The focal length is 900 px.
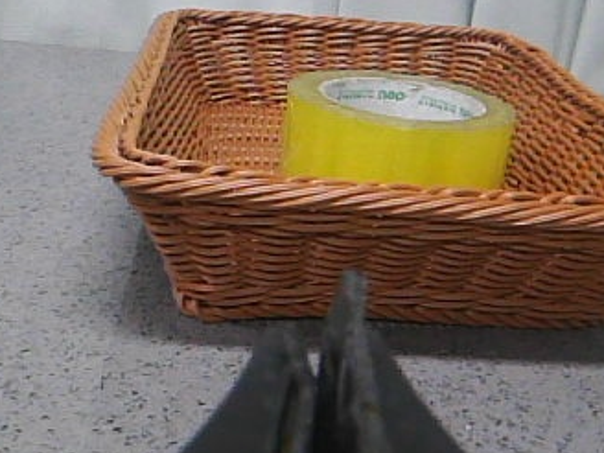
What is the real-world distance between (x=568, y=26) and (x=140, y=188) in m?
0.584

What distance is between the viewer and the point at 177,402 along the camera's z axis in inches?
11.56

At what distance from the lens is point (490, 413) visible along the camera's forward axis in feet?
0.998

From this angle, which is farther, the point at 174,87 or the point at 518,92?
the point at 518,92

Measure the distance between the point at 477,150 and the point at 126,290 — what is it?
0.532 feet

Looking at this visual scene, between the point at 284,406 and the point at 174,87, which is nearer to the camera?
the point at 284,406

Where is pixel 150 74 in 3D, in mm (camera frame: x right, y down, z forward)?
(-72, -72, 426)

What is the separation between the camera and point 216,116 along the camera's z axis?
1.839ft

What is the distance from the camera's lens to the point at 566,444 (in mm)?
291

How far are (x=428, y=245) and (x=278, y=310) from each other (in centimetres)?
6.4

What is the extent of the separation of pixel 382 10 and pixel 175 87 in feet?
1.035

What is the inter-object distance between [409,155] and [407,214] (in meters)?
0.092

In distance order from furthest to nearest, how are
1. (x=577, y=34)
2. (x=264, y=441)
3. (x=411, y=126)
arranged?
(x=577, y=34)
(x=411, y=126)
(x=264, y=441)

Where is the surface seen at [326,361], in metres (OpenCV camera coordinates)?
(0.003, 0.018, 0.119)

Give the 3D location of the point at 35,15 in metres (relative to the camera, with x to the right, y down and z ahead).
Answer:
(-0.220, -0.175, 0.750)

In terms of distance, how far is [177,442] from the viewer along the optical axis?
275mm

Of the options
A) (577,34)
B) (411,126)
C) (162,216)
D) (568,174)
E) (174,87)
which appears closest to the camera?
(162,216)

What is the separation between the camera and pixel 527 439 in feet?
0.956

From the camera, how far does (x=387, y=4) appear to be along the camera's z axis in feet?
2.487

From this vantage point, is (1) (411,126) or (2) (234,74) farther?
(2) (234,74)

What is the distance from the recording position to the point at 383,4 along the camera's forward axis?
0.758 metres

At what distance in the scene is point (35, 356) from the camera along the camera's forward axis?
12.28 inches

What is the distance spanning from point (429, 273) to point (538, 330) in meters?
0.066
